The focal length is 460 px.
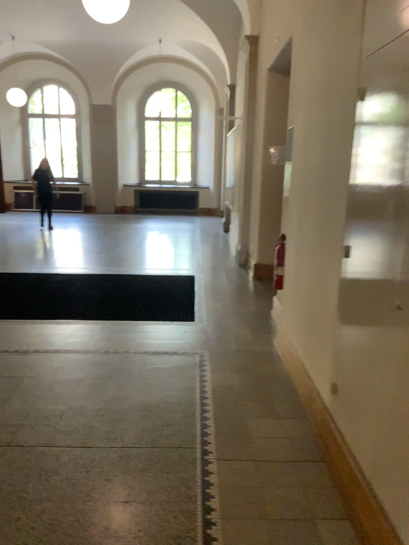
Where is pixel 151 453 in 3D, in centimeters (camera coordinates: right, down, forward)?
(-27, 97, 236)

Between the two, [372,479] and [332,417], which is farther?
[332,417]

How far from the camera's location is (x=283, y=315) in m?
3.37

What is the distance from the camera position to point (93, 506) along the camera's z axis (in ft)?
6.50

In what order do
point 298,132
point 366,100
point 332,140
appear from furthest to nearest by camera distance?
point 298,132
point 332,140
point 366,100

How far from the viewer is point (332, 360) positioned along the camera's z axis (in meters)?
2.28

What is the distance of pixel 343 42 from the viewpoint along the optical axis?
2.28 meters

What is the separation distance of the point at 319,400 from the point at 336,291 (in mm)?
702

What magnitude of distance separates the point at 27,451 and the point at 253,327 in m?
2.41

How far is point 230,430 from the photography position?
259 centimetres

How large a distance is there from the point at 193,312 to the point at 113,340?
1.03 m

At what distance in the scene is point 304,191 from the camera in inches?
113

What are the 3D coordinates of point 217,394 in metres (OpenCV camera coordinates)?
(0.09, 0.84, 3.02)

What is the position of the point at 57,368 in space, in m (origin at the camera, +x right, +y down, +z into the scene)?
(-1.06, 0.74, 3.31)

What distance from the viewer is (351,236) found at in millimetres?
1882

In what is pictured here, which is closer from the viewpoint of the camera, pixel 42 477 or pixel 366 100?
pixel 366 100

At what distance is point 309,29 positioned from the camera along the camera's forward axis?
295 cm

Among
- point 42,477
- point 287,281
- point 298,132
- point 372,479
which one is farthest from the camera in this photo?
point 287,281

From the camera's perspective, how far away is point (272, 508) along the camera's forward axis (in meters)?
2.00

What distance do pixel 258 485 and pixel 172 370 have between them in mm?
1328

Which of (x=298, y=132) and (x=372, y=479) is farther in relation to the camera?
(x=298, y=132)

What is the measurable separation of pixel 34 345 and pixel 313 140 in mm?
2658

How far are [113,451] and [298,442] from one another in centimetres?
100
